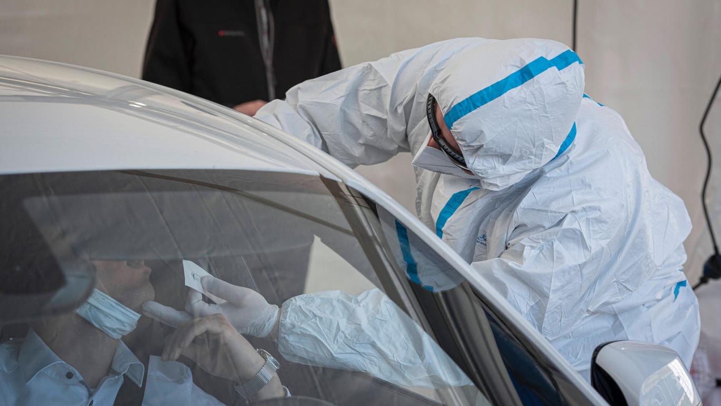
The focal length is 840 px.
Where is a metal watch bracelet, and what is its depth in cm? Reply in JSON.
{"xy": [259, 376], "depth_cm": 111.3}
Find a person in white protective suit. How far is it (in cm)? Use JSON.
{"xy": [510, 185], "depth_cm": 163.6}
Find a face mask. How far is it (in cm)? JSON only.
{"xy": [437, 161], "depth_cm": 167.1}
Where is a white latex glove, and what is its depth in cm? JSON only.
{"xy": [234, 309], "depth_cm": 114.3}
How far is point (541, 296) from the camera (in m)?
1.58
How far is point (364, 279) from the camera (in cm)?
121.4
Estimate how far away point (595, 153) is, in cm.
164.8
